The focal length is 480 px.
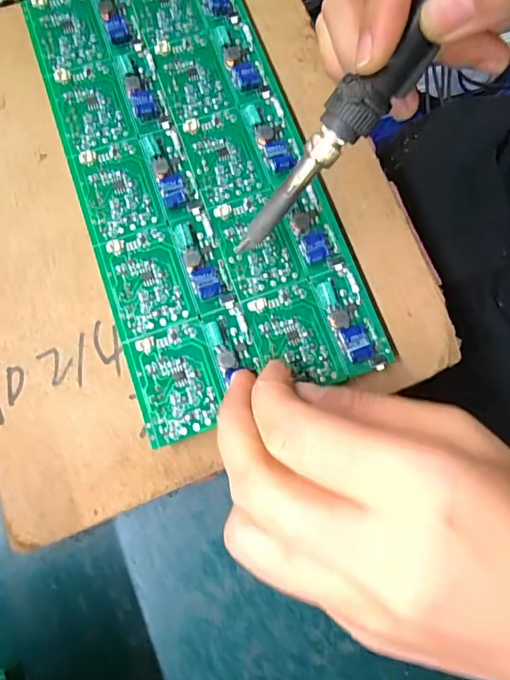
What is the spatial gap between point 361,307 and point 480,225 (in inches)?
7.85

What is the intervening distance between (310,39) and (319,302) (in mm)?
145

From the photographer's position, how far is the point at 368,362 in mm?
206

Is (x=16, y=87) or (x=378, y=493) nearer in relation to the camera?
(x=378, y=493)

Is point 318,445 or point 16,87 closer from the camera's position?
point 318,445

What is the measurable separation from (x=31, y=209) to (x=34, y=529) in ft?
0.459

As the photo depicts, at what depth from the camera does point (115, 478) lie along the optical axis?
211 millimetres

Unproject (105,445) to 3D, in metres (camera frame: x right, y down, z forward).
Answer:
(-0.065, 0.043, 0.213)

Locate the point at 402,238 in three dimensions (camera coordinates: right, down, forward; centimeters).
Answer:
(7.0, -4.9, 22.5)

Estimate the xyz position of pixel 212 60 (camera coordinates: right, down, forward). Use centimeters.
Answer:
(-2.1, -13.8, 21.5)

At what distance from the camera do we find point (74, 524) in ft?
0.681

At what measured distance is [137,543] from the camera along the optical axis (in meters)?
0.226

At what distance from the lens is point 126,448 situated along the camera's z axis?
21.3cm

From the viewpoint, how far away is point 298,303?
20.8 centimetres

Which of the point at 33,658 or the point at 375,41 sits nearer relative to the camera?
the point at 375,41

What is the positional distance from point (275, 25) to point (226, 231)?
12.4cm

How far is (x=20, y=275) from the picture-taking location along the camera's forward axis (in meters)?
0.215

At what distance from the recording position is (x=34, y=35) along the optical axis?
21.1 centimetres

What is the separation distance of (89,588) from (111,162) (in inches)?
7.38

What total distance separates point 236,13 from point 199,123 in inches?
2.51

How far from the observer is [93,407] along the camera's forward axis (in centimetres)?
21.3
